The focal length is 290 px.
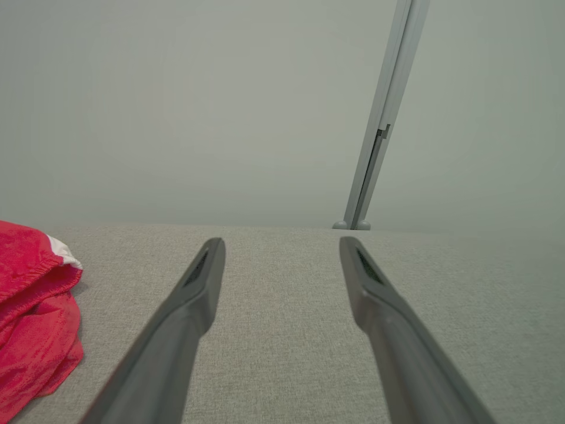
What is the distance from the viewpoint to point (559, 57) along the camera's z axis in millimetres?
663

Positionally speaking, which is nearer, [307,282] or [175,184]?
[307,282]

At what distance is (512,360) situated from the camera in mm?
266

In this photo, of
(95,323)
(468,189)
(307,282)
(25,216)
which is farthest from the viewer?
(468,189)

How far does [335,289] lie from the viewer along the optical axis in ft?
1.076

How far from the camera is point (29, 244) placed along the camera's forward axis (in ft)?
0.899

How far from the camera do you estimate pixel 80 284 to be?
29.4 cm

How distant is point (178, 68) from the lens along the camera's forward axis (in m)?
0.595

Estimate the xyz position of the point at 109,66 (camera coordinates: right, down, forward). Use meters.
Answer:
(-0.342, -0.287, 0.577)

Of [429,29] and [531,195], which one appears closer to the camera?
[429,29]

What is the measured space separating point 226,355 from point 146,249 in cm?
19.4

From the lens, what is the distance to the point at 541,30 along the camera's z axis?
25.03 inches

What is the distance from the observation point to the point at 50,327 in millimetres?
213

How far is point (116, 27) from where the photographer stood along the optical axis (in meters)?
0.551

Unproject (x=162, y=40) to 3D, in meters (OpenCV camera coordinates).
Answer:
(-0.232, -0.333, 0.571)

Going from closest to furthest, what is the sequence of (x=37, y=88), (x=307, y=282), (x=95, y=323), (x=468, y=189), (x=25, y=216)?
1. (x=95, y=323)
2. (x=307, y=282)
3. (x=37, y=88)
4. (x=25, y=216)
5. (x=468, y=189)

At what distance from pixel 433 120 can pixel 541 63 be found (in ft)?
0.945

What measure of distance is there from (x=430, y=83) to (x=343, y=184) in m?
0.309

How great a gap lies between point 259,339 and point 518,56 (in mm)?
856

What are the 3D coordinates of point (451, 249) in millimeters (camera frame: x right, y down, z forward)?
(283, 63, 468)

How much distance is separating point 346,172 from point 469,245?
33.4 cm

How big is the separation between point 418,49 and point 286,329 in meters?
0.673

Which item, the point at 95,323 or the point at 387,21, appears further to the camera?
the point at 387,21
